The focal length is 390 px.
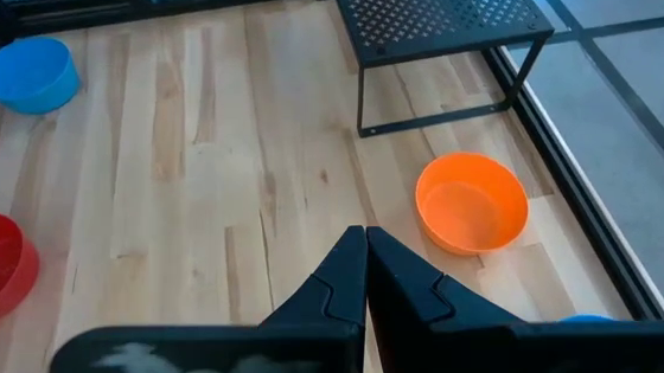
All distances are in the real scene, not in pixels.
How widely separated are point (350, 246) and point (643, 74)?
2.176 meters

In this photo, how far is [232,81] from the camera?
56.7 cm

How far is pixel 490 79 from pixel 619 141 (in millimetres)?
1318

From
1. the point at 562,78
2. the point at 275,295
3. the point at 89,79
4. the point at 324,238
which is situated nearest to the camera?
the point at 275,295

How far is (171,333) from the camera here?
35mm

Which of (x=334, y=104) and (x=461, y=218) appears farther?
(x=334, y=104)

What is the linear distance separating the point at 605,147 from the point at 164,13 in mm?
1606

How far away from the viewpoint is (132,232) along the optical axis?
451mm

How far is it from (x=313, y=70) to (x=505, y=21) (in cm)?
26.9

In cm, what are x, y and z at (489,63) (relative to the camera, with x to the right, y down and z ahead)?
(23.5, -18.5, 57.0)

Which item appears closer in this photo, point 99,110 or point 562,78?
point 99,110

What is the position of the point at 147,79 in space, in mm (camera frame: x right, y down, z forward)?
(-274, -159, 573)

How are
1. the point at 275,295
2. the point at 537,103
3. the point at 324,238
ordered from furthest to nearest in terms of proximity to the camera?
1. the point at 537,103
2. the point at 324,238
3. the point at 275,295

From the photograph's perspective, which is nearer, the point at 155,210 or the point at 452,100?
the point at 155,210

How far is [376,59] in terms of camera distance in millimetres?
394

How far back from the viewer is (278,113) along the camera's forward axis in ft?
1.757

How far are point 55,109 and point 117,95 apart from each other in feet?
0.284

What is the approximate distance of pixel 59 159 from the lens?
0.504 metres

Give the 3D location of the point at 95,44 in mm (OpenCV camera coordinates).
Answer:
(-380, -229, 616)

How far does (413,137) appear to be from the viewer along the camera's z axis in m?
0.509

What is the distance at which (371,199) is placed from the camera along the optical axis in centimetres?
46.6

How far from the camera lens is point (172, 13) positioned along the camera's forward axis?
645 mm

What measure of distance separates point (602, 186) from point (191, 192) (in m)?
1.496
